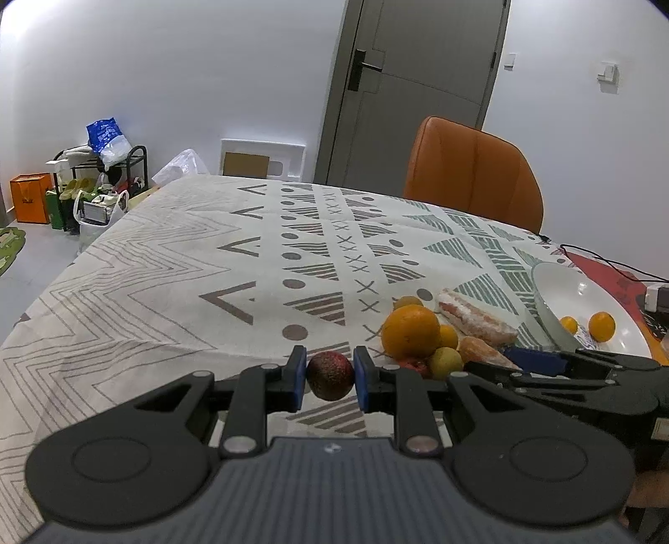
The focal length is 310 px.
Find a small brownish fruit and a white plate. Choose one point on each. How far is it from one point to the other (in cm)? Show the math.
Small brownish fruit: pixel (330, 376), depth ≈ 12.7 cm
White plate: pixel (563, 291), depth ≈ 32.6 cm
Gap in the image plane ≈ 30.6 cm
Depth gap = 32.6 - 12.7 = 19.9 cm
Straight-line distance = √(gap in the image plane² + depth gap²) = √(30.6² + 19.9²) = 36.5 cm
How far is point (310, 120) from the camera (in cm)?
146.7
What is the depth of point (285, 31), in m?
1.17
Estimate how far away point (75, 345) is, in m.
0.16
